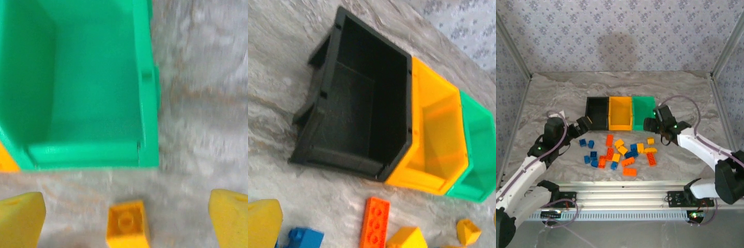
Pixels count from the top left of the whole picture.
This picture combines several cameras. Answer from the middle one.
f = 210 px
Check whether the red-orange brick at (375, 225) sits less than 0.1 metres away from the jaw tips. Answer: no
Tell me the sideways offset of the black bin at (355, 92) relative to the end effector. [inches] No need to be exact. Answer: The lateral shift required before the jaws line up with the black bin at (355, 92) is 2 inches to the left.
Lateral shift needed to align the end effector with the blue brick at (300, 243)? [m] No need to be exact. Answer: The lateral shift required before the jaws line up with the blue brick at (300, 243) is 0.08 metres to the left.
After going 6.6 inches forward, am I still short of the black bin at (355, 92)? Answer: yes
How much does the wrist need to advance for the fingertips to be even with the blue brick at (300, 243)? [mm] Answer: Moving straight along its axis, the tool tip reaches the level of the blue brick at (300, 243) after 59 millimetres.
